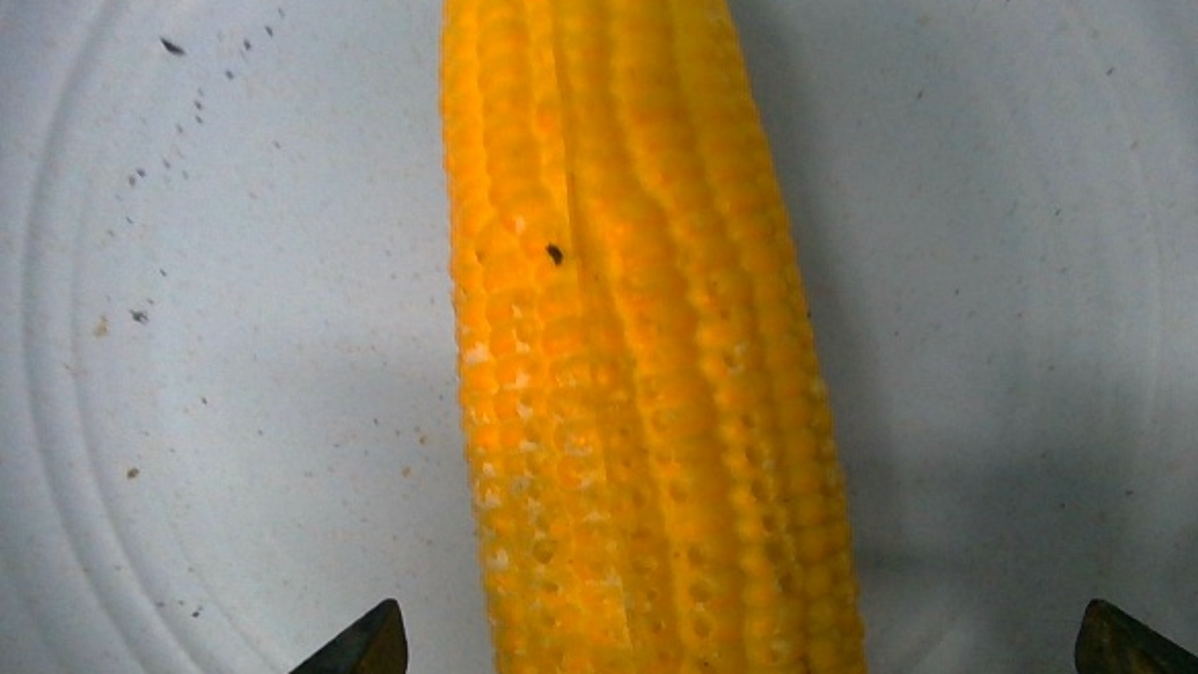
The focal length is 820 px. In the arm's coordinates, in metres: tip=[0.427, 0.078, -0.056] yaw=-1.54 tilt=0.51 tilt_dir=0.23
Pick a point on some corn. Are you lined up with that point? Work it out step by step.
Corn: pixel (658, 480)
Going straight down, the gripper lands at: (720, 621)
Error right in the picture ≈ -0.007 m
Error up in the picture ≈ 0.018 m
Picture right, in the arm's axes = (cos(yaw), sin(yaw)) = (cos(-1.54), sin(-1.54)) = (0.031, -1.000)
Picture up, in the arm's axes = (-sin(yaw), cos(yaw)) = (1.000, 0.031)
Move = error right × picture right + error up × picture up = -0.007 × (0.031, -1.000) + 0.018 × (1.000, 0.031) = (0.018, 0.008) m
New position = tip + move = (0.427, 0.078) + (0.018, 0.008) = (0.445, 0.086) m
Length of the move = √(0.018² + 0.008²) = 0.01970 m
Lined up (within 0.02 m)? 0.01970 < 0.02, so yes
